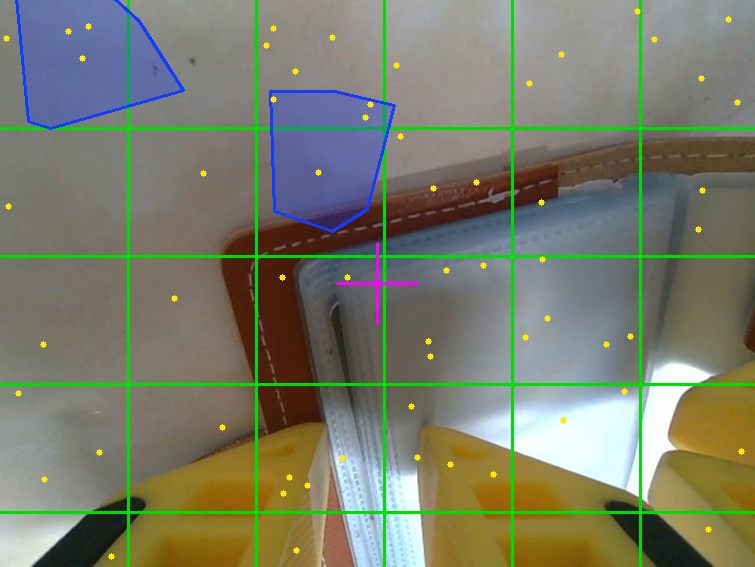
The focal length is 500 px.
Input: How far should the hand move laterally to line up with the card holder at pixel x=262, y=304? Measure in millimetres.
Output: Left by 18 mm
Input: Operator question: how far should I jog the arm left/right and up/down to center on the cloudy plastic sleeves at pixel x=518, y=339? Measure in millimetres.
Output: Right by 25 mm, up by 22 mm
